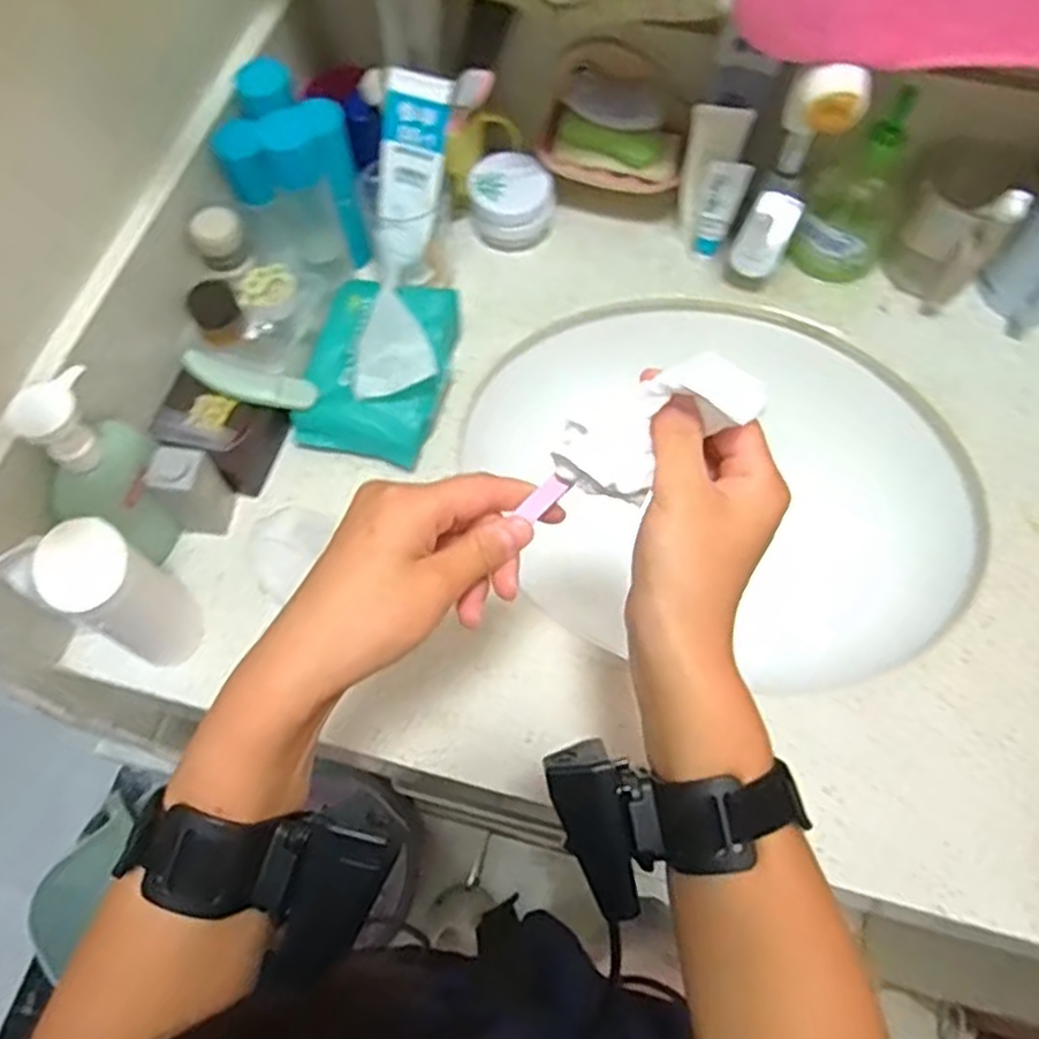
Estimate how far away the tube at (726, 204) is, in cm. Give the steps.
Endpoints: (737, 161), (696, 257)
Physical span ≈ 9.1 cm
Span in the image = √((737 - 696)² + (257 - 161)²) = 104 px
Focal length ≈ 800 px
Distance from the camera = focal length · physical span / span in the image = 800 · 9.1 / 104 = 70.0 cm
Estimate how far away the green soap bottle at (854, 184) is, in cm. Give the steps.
Endpoints: (905, 84), (830, 282)
Physical span ≈ 17.9 cm
Span in the image = √((905 - 830)² + (282 - 84)²) = 212 px
Distance from the camera = focal length · physical span / span in the image = 800 · 17.9 / 212 = 67.5 cm
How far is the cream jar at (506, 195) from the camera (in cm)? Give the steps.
Endpoints: (511, 151), (511, 251)
Physical span ≈ 9.2 cm
Span in the image = 251 - 151 = 100 px
Distance from the camera = focal length · physical span / span in the image = 800 · 9.2 / 100 = 73.6 cm
